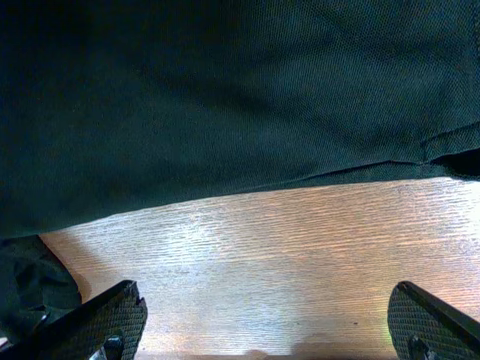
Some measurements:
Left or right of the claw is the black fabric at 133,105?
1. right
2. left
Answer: 2
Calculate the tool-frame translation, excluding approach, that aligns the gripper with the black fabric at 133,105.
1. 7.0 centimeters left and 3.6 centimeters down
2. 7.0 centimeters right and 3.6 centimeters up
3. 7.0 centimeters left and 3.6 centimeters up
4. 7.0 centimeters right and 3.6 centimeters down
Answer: 3
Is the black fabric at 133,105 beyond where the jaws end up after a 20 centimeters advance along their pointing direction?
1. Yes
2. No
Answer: 2
